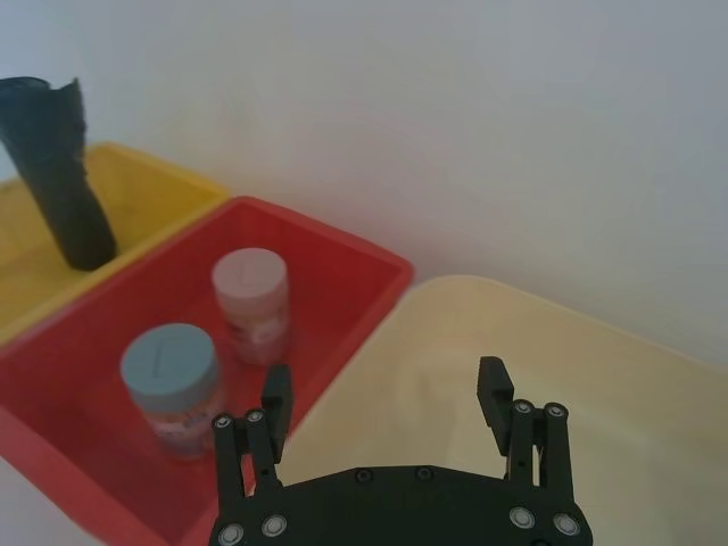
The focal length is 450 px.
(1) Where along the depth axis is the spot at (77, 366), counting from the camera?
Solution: Maybe 31.4 cm.
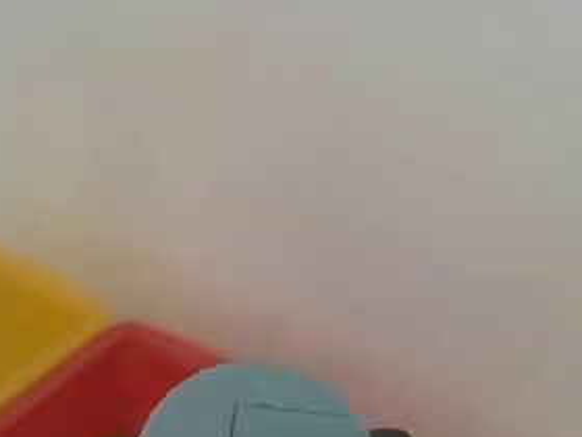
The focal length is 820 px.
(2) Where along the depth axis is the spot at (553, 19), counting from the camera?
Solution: Maybe 26.4 cm.
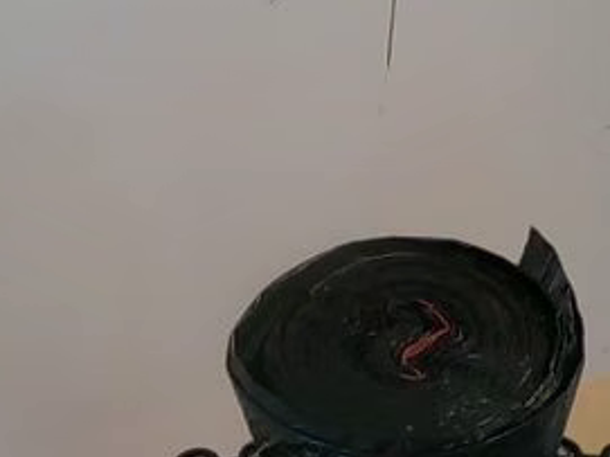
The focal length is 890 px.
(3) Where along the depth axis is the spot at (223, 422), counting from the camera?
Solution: Maybe 47.5 cm.
